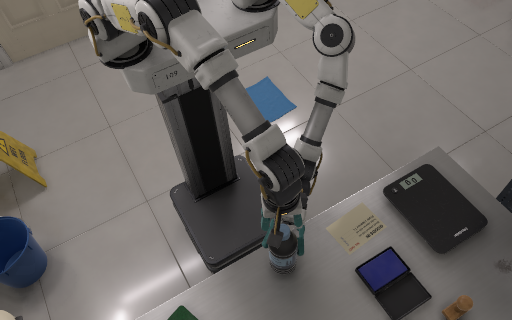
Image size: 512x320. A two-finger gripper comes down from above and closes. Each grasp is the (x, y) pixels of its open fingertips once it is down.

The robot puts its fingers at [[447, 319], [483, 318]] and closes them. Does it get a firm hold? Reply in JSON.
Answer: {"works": false, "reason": "slips"}

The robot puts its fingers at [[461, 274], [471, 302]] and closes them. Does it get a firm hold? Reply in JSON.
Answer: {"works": false, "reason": "finger_hits_object"}

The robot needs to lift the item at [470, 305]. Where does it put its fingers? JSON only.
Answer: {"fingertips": [[452, 295], [471, 315]]}

